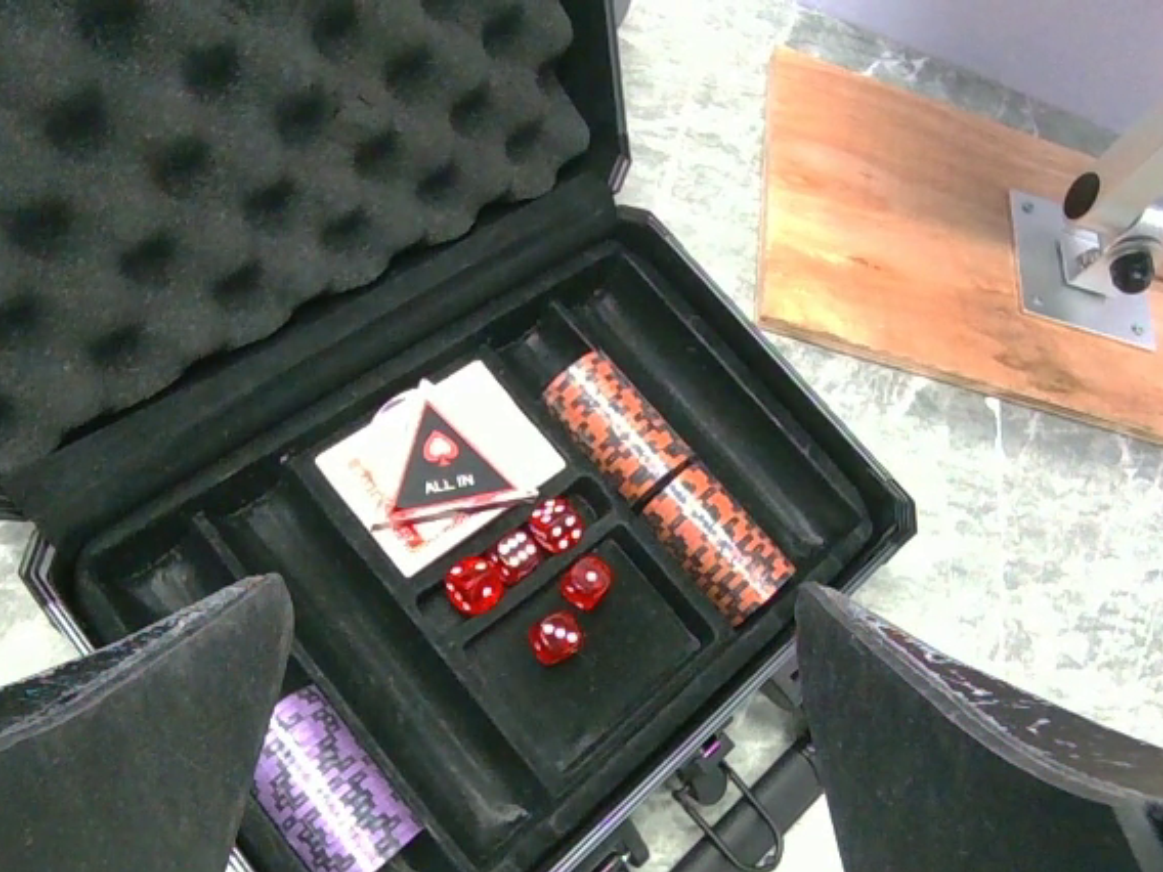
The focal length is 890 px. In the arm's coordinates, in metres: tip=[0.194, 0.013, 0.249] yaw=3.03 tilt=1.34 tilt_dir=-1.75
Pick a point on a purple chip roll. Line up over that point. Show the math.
Purple chip roll: at (338, 813)
Spot straight below the gripper: (405, 772)
Gap right in the image ≈ -0.023 m
Gap up in the image ≈ -0.018 m
Image right, in the arm's axes = (cos(yaw), sin(yaw)) = (cos(3.03), sin(3.03)) = (-0.994, 0.111)
Image up, in the arm's axes = (-sin(yaw), cos(yaw)) = (-0.111, -0.994)
Move = gap right × image right + gap up × image up = -0.023 × (-0.994, 0.111) + (-0.018) × (-0.111, -0.994) = (0.025, 0.015) m
New position = tip + move = (0.194, 0.013) + (0.025, 0.015) = (0.219, 0.028) m
Distance to move = √(0.025² + 0.015²) = 0.029 m
Lined up to begin with (within 0.02 m)? 0.029 ≥ 0.02, so no
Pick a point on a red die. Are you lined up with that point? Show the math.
Red die: at (471, 578)
Spot straight below the gripper: (405, 772)
Gap right in the image ≈ 0.020 m
Gap up in the image ≈ 0.080 m
Image right, in the arm's axes = (cos(yaw), sin(yaw)) = (cos(3.03), sin(3.03)) = (-0.994, 0.111)
Image up, in the arm's axes = (-sin(yaw), cos(yaw)) = (-0.111, -0.994)
Move = gap right × image right + gap up × image up = 0.020 × (-0.994, 0.111) + 0.080 × (-0.111, -0.994) = (-0.029, -0.077) m
New position = tip + move = (0.194, 0.013) + (-0.029, -0.077) = (0.165, -0.064) m
Distance to move = √((-0.029)² + (-0.077)²) = 0.082 m
Lined up (within 0.02 m)? 0.082 ≥ 0.02, so no
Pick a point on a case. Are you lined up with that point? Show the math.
Case: at (146, 226)
Spot straight below the gripper: (405, 772)
Gap right in the image ≈ -0.116 m
Gap up in the image ≈ 0.171 m
Image right, in the arm's axes = (cos(yaw), sin(yaw)) = (cos(3.03), sin(3.03)) = (-0.994, 0.111)
Image up, in the arm's axes = (-sin(yaw), cos(yaw)) = (-0.111, -0.994)
Move = gap right × image right + gap up × image up = -0.116 × (-0.994, 0.111) + 0.171 × (-0.111, -0.994) = (0.096, -0.183) m
New position = tip + move = (0.194, 0.013) + (0.096, -0.183) = (0.290, -0.170) m
Distance to move = √(0.096² + (-0.183)²) = 0.207 m
Lined up (within 0.02 m)? 0.207 ≥ 0.02, so no
